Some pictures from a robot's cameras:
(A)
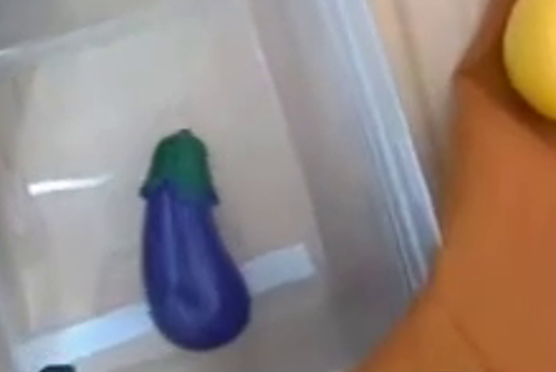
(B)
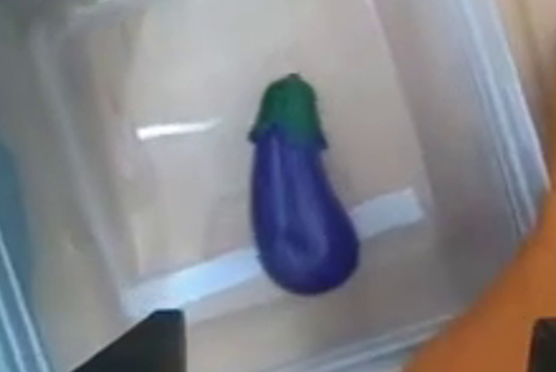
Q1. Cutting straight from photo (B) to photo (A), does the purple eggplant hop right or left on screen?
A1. left

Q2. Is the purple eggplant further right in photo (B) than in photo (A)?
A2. yes

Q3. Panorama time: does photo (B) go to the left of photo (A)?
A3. yes

